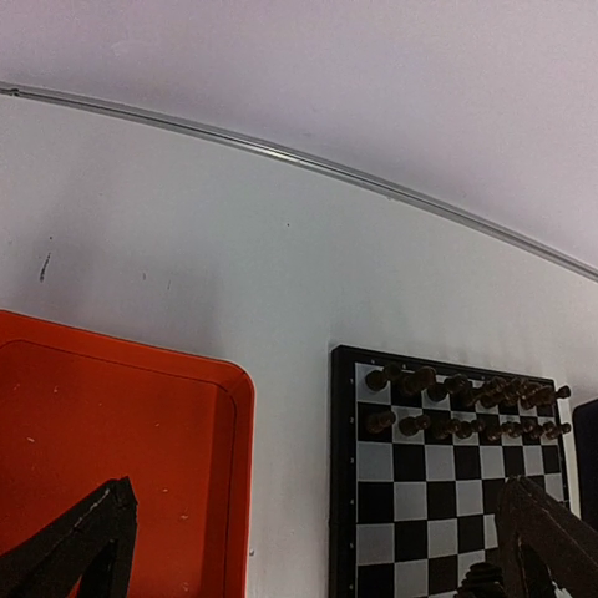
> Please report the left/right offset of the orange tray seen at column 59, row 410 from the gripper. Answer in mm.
Around 174 mm to the left.
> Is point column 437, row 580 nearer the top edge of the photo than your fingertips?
No.
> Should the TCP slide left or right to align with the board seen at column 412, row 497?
From what I can see, right.
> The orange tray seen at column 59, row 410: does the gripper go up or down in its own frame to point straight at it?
It's down in the gripper's frame.
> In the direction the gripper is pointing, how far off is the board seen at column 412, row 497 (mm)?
The board seen at column 412, row 497 is 140 mm ahead.
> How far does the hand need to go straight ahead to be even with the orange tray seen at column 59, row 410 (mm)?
I'd say 122 mm.
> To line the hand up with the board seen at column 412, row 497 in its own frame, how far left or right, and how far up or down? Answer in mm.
It's 75 mm to the right and 188 mm down in the gripper's frame.
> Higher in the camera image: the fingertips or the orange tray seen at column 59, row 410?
The orange tray seen at column 59, row 410 is higher in the camera image.
